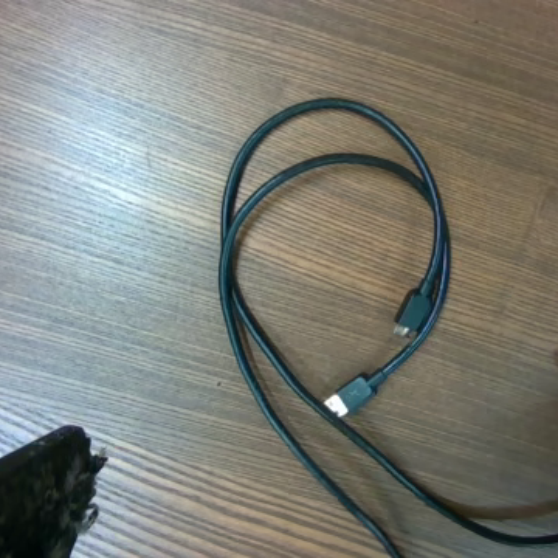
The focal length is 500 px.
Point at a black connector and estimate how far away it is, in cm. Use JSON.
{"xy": [416, 309], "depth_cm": 27.9}
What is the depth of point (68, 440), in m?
0.087
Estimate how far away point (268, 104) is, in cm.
28.3
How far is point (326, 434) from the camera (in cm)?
28.7
